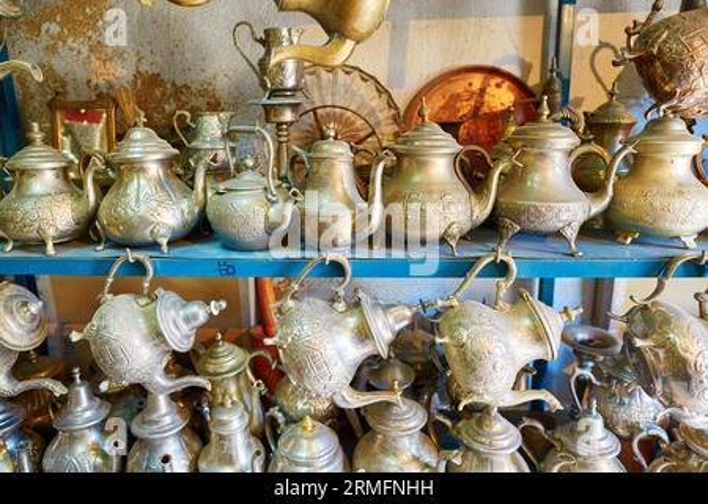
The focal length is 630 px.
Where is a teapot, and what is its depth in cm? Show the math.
Position in the image: (549, 181)
Opposite edges: (502, 249), (573, 114)
Apparent size = √((573 - 502)² + (249 - 114)²) = 153 px
Physical size ≈ 25.2 cm
Depth = focal length × physical size / apparent size = 630 × 25.2 / 153 = 103.8 cm
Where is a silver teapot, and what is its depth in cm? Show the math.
Position in the image: (340, 350)
Opposite edges: (301, 273), (368, 403)
Apparent size = √((368 - 301)² + (403 - 273)²) = 146 px
Physical size ≈ 24.0 cm
Depth = focal length × physical size / apparent size = 630 × 24.0 / 146 = 103.6 cm
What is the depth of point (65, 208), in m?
1.07
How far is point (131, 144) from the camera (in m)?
1.04
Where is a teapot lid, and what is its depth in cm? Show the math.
Position in the image: (427, 137)
Opposite edges: (401, 136), (457, 140)
Apparent size = √((457 - 401)² + (140 - 136)²) = 56 px
Physical size ≈ 9.1 cm
Depth = focal length × physical size / apparent size = 630 × 9.1 / 56 = 102.4 cm
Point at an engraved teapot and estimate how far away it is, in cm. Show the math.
Position in the image: (497, 340)
Opposite edges: (488, 254), (504, 405)
Apparent size = √((504 - 488)² + (405 - 254)²) = 152 px
Physical size ≈ 24.4 cm
Depth = focal length × physical size / apparent size = 630 × 24.4 / 152 = 101.1 cm
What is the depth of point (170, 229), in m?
1.05
